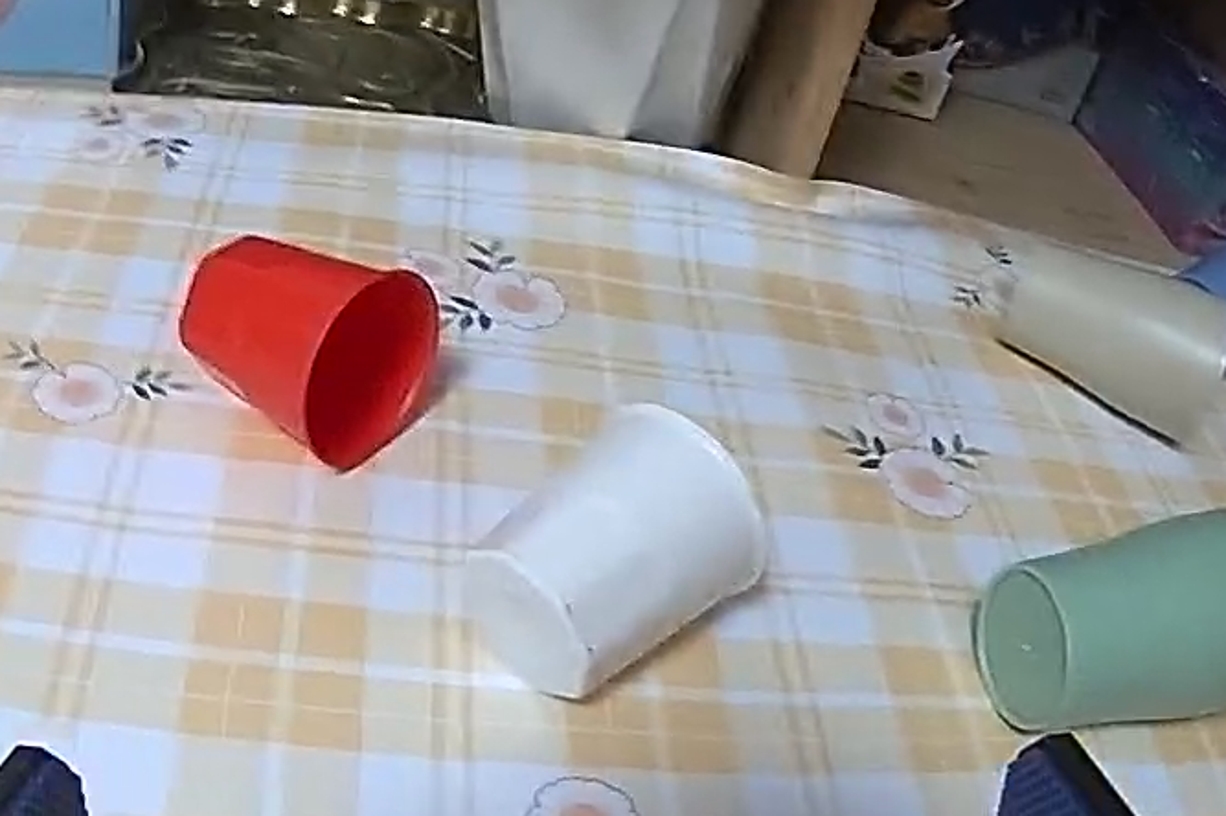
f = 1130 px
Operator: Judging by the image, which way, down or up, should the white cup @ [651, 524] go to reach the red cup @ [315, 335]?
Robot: up
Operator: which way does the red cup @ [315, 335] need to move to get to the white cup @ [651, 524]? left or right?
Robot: right
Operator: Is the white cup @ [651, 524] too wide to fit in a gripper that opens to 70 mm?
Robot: no
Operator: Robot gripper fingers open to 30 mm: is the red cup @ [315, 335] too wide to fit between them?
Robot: yes
